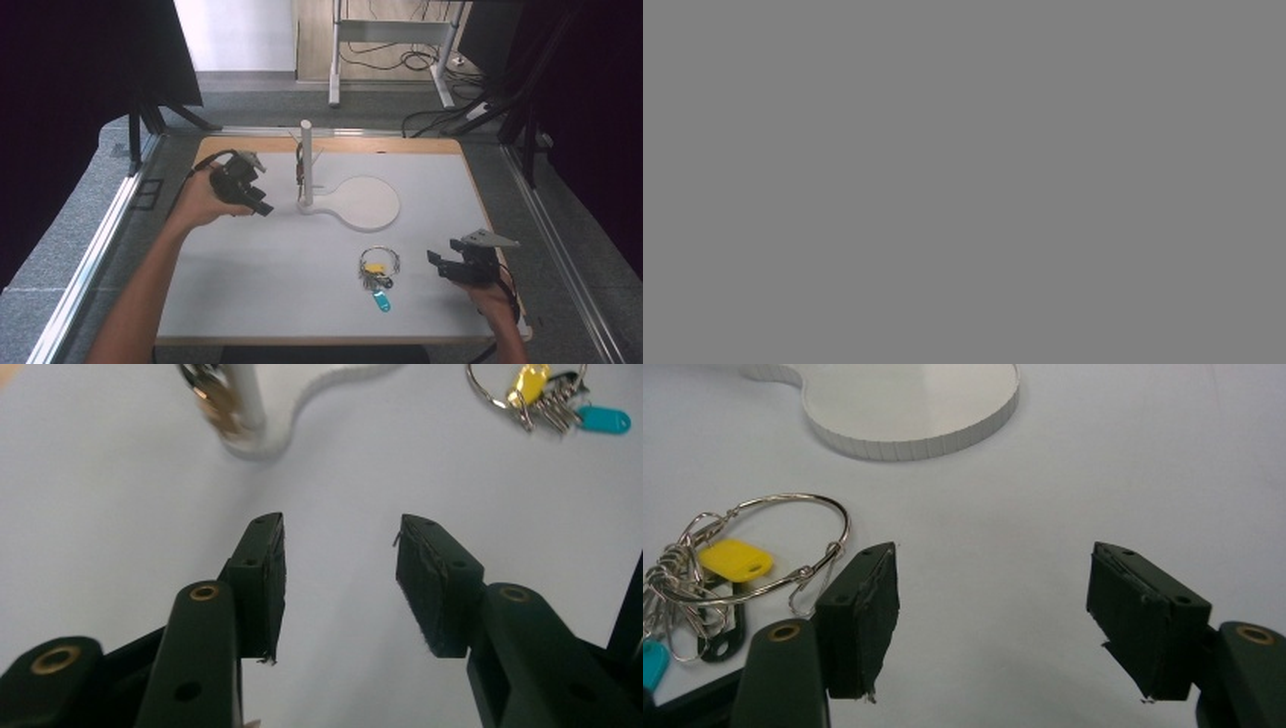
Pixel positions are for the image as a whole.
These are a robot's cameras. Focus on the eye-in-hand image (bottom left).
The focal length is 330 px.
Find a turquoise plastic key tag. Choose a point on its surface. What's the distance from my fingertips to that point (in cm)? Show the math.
Where the fingertips would meet: pixel (336, 531), depth ~ 10.8 cm
Turquoise plastic key tag: pixel (603, 419), depth ~ 27.1 cm
Forward = object depth - fingertip depth = 27.1 - 10.8 = 16.3 cm
Right of the fingertips ~ 23.0 cm
Down from the fingertips ~ -10.1 cm
Total distance = sqrt(forward**2 + right**2 + down**2) = sqrt(16.3**2 + 23.0**2 + (-10.1)**2) = 29.9 cm
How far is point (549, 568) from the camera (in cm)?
25.3
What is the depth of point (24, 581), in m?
0.232
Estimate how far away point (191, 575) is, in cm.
23.8
